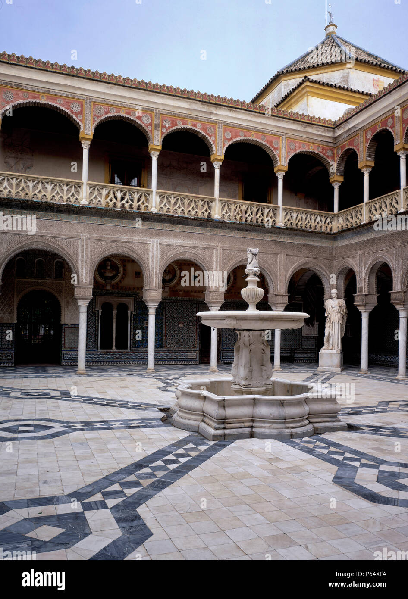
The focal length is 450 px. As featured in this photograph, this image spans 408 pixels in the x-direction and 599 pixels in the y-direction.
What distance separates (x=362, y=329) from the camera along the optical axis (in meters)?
12.3

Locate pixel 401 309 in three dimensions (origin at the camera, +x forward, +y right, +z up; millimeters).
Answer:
(11102, 4861, -239)

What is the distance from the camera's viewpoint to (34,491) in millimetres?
3295

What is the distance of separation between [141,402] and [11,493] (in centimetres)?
386

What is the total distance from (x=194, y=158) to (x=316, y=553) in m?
12.8

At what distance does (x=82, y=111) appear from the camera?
35.8 ft

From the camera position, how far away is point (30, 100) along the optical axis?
1042 cm

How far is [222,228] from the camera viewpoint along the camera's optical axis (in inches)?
477

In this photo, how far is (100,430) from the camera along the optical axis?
5203 mm

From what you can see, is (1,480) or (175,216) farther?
(175,216)

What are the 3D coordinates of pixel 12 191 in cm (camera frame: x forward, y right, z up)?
(1016, -431, 243)

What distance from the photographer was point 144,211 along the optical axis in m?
11.2

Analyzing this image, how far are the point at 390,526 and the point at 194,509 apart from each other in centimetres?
123

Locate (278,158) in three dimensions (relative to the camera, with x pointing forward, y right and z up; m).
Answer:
(12.78, 2.11, 4.00)

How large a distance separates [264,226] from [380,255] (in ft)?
10.2

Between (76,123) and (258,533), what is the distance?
1058 cm

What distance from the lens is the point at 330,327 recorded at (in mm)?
12617

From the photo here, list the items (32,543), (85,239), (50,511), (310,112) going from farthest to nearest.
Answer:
1. (310,112)
2. (85,239)
3. (50,511)
4. (32,543)

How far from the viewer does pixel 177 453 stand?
4.31 m

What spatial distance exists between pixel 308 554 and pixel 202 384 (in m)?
3.85

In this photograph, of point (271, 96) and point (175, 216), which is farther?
point (271, 96)

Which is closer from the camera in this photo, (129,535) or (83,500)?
(129,535)

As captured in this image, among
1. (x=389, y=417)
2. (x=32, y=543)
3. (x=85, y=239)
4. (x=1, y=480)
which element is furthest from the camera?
(x=85, y=239)
